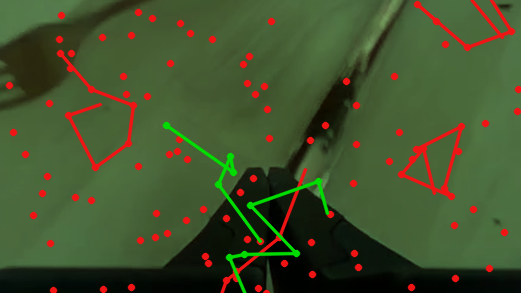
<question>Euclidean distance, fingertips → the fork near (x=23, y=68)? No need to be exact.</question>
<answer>about 85 millimetres</answer>
